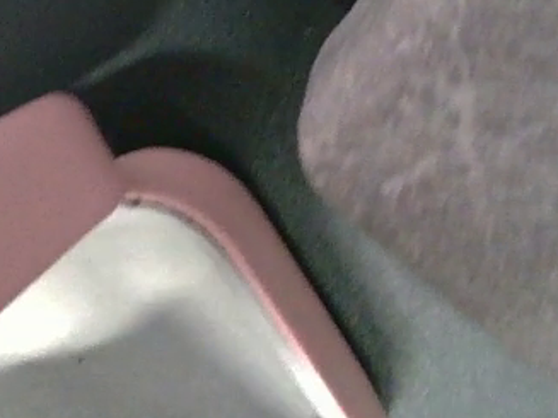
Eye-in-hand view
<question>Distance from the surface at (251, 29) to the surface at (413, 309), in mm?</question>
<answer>52 mm.</answer>
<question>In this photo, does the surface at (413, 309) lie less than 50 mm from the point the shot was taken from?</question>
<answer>No.</answer>
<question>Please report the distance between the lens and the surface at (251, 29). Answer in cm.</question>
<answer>10.3 cm.</answer>
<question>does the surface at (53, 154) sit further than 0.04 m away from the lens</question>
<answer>Yes.</answer>
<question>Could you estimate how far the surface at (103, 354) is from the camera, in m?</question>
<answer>0.132 m.</answer>
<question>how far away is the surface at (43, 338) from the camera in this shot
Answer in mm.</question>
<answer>133 mm.</answer>
